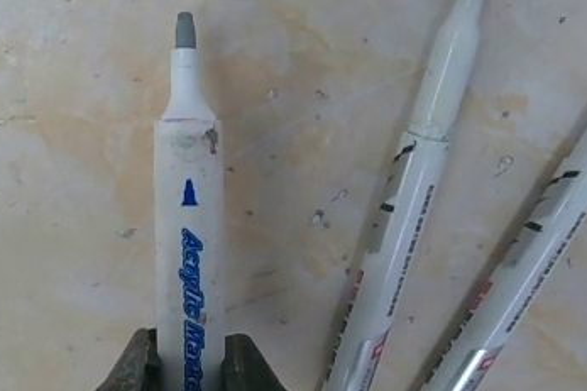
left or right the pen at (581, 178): Right.
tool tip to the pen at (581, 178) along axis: 1.7 cm.
